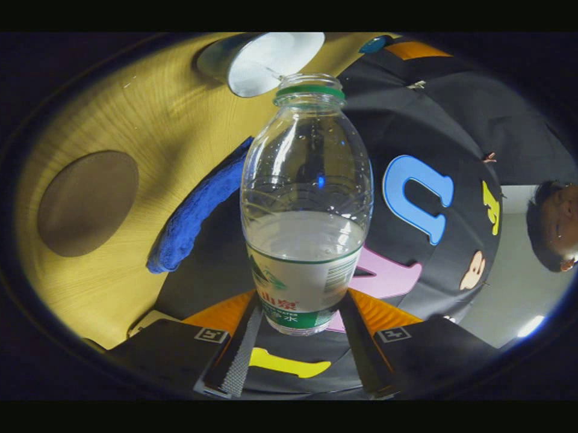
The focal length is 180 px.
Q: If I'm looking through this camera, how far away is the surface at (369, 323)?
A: 7.9 cm, roughly.
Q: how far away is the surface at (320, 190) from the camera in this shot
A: About 7.6 cm.
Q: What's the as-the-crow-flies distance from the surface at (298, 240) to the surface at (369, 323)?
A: It comes to 7.1 cm.
